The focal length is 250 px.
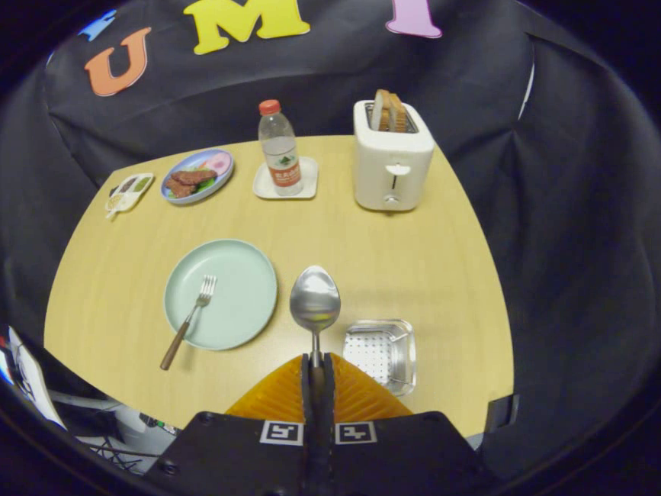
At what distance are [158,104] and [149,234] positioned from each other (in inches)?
20.33

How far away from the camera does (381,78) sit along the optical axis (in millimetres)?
520

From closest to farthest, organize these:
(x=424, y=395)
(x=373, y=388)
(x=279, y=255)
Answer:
(x=373, y=388) < (x=424, y=395) < (x=279, y=255)

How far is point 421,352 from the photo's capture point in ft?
1.016

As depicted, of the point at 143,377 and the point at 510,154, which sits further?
the point at 510,154

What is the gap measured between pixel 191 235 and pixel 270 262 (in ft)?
0.700

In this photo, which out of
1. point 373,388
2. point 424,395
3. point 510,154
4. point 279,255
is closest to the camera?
point 373,388

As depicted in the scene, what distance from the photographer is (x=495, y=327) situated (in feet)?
1.030

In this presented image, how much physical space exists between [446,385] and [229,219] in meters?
0.517

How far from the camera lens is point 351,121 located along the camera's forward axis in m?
0.663

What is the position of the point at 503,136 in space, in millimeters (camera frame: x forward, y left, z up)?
(573, -580, 424)

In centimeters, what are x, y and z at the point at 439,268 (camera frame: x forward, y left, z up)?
(38.5, -18.4, -3.9)

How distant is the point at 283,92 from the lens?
559 millimetres

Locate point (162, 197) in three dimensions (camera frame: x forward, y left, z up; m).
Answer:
(0.518, 0.438, 0.153)

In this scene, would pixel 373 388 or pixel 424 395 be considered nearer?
pixel 373 388

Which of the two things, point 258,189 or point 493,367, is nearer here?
point 493,367

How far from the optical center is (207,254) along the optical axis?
0.402 meters

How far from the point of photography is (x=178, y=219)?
1.552 ft

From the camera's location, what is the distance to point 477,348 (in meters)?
0.300

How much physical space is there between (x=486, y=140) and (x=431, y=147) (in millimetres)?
546

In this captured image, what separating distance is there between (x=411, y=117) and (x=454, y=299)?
37.0 cm

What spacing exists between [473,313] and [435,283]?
0.088 m

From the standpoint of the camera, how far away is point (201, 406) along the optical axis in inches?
10.39
